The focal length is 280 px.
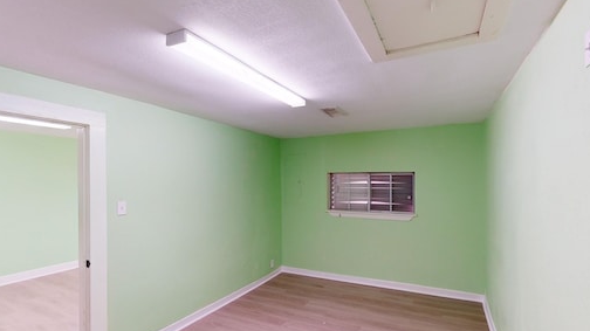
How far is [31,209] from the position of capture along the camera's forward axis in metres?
4.77

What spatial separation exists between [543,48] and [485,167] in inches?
94.4

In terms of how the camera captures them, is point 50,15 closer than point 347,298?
Yes

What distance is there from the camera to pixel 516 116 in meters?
1.90

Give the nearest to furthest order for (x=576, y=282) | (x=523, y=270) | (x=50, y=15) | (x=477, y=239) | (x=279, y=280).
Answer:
(x=576, y=282), (x=50, y=15), (x=523, y=270), (x=477, y=239), (x=279, y=280)

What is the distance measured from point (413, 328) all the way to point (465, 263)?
1.28m

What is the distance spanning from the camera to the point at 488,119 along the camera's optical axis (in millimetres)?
3164

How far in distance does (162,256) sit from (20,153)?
3.82m

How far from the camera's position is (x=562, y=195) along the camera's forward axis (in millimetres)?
1161

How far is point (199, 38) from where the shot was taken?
150cm

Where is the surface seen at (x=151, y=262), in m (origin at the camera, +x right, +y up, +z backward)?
(-1.39, -0.95, -2.75)

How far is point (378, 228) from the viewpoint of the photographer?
13.5ft

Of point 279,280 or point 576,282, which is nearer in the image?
point 576,282

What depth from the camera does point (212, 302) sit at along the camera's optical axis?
11.1ft

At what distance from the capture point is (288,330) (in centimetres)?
287

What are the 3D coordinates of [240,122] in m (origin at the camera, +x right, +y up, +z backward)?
(-0.67, 0.53, -3.58)

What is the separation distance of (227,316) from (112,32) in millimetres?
2985

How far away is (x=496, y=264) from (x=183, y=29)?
3.19 meters

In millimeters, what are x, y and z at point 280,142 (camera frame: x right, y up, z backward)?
(-241, 395, -4931)

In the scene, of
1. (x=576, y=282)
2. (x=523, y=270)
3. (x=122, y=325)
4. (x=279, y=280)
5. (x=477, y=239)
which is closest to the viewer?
(x=576, y=282)

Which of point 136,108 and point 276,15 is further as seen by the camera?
point 136,108

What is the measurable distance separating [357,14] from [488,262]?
3278 millimetres

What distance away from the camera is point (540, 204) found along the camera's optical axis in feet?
4.69
